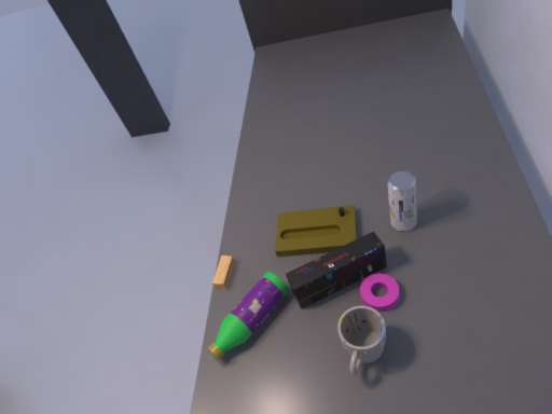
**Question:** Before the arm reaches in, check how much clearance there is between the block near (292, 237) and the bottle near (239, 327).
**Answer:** 0.07 m

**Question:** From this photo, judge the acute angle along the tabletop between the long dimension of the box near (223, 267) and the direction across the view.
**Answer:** 78°

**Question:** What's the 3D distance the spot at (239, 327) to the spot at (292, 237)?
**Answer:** 0.25 m

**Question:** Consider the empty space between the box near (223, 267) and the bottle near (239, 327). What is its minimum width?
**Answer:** 0.07 m

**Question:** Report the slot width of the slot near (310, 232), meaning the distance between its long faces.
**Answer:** 0.03 m

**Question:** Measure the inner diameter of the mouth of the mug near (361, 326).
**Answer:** 0.07 m

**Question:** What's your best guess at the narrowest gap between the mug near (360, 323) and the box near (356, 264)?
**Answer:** 0.08 m

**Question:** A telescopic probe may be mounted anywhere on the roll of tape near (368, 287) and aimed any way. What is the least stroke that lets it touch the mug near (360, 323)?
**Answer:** 0.03 m

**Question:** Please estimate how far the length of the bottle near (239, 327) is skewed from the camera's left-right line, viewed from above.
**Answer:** 49°

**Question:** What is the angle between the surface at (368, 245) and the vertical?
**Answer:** 89°

